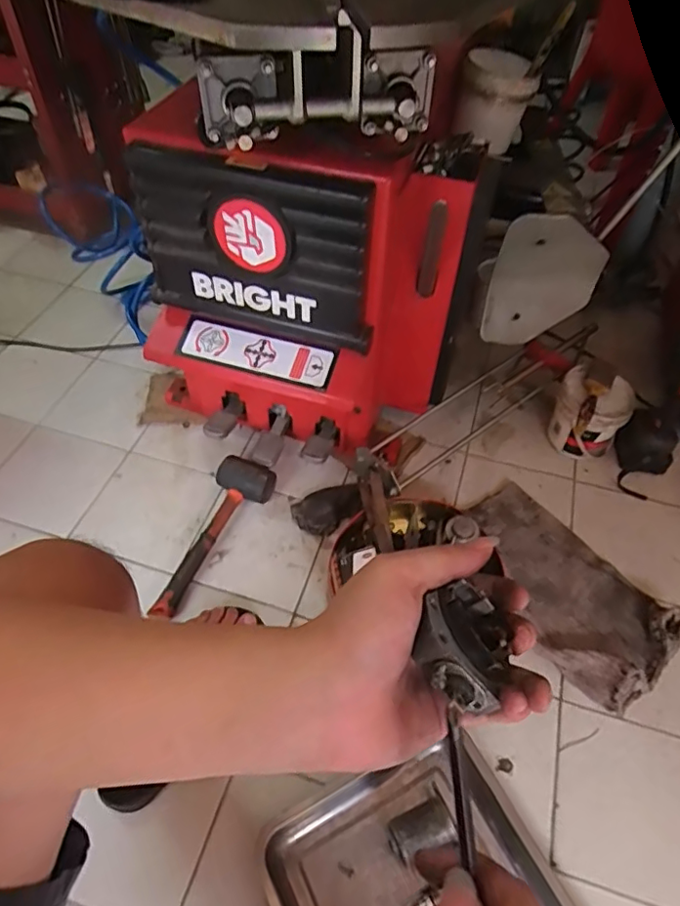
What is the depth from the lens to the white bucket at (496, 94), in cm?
93.6
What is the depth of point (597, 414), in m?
0.958
